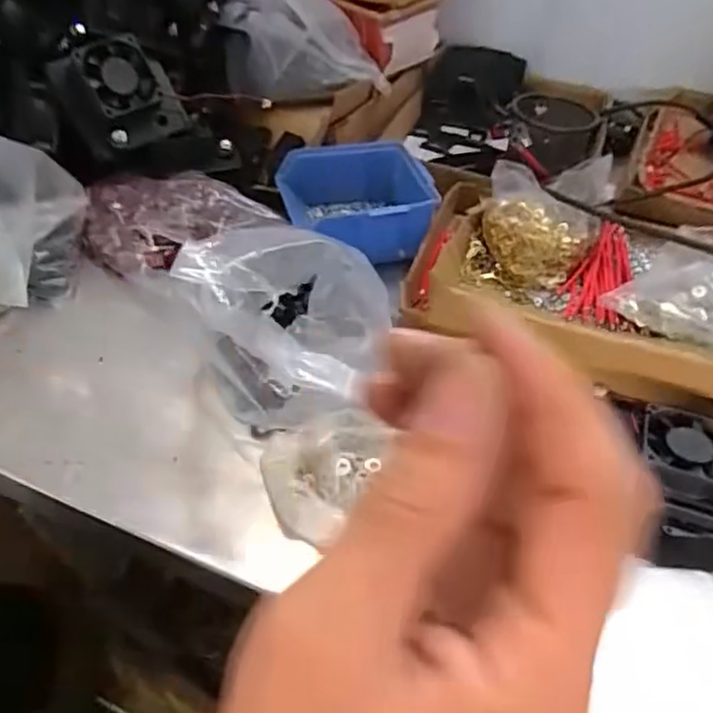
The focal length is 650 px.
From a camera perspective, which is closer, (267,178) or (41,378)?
(41,378)

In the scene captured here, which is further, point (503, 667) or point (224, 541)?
point (224, 541)

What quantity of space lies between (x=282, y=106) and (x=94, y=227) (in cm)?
25.1

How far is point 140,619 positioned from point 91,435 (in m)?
0.449

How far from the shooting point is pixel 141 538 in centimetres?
41.9

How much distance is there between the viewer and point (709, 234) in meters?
0.578

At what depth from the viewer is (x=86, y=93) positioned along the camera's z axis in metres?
0.639

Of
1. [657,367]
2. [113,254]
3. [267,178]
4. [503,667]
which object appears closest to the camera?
[503,667]

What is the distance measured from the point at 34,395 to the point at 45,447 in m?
0.069

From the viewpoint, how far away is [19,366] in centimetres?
54.3

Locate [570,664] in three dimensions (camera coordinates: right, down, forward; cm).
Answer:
(3.8, 5.4, 11.0)

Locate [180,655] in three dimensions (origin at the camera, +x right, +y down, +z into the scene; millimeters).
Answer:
(-236, 403, 870)

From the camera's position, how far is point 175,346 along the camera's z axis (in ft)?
1.812

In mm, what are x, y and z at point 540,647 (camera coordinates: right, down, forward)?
(32, 51, 111)

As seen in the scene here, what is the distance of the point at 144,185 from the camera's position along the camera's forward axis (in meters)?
0.652

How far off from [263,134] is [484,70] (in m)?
0.340

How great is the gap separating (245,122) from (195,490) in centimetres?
43.2

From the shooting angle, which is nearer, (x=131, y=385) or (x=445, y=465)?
(x=445, y=465)

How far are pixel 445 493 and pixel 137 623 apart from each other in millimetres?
834

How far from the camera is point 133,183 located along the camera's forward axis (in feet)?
2.147

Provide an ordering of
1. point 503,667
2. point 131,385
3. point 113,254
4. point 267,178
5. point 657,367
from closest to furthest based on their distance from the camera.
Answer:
point 503,667
point 657,367
point 131,385
point 113,254
point 267,178

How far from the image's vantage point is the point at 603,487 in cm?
11.3

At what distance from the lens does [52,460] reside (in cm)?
46.0
